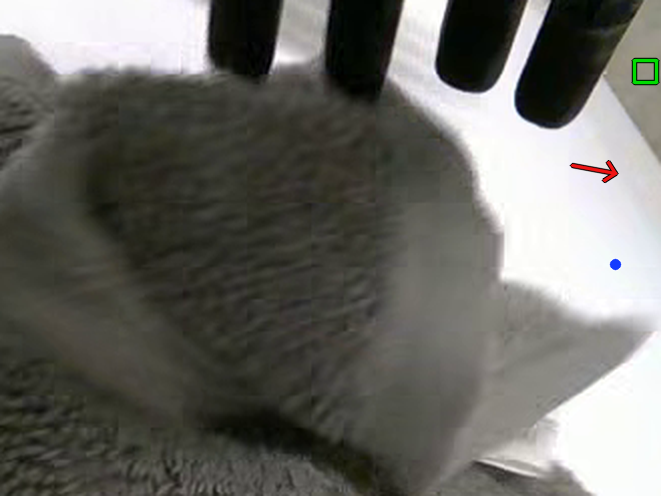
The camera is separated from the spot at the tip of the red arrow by 0.64 m.
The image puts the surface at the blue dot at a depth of 0.52 m.
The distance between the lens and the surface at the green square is 0.79 m.
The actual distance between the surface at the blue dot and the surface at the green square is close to 0.34 m.
